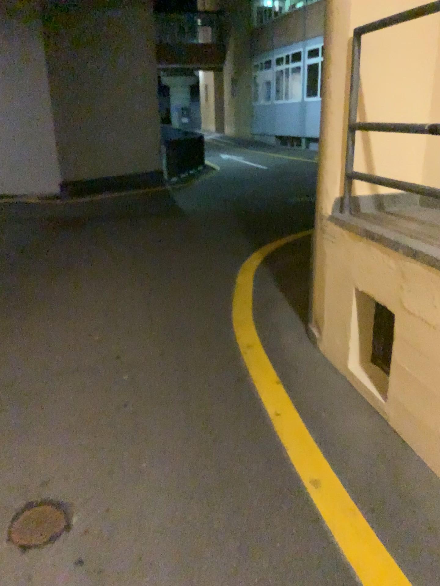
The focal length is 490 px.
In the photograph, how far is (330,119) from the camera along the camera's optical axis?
9.01ft

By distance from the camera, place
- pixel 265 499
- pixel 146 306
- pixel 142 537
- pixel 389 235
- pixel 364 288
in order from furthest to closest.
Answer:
pixel 146 306, pixel 364 288, pixel 389 235, pixel 265 499, pixel 142 537

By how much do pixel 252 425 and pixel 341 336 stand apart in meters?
0.85

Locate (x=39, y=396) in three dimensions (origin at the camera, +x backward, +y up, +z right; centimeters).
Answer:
(-271, -60, -99)

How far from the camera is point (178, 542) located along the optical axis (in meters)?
1.77

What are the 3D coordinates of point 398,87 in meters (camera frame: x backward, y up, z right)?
(-2.71, 1.09, 0.98)

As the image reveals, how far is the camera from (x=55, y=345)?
3295 mm

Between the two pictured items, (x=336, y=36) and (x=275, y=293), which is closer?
(x=336, y=36)

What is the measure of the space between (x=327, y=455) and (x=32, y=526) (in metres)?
1.24

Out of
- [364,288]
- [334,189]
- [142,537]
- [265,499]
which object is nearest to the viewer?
[142,537]

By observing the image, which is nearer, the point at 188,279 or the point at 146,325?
the point at 146,325

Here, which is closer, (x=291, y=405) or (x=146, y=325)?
(x=291, y=405)

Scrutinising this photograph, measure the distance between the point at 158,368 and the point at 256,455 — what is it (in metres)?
0.98

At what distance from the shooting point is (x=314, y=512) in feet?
6.20

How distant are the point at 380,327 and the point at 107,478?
4.98ft

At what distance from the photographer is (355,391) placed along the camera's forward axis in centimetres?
269

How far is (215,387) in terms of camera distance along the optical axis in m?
2.78

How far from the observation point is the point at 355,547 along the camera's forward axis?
1.73m

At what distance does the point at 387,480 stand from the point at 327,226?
1.43 meters

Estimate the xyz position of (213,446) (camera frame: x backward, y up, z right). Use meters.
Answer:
(-2.29, -0.74, -0.03)

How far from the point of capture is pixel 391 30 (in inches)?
103

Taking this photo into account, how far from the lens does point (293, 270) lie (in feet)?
15.3

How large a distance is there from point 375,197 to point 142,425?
179 cm
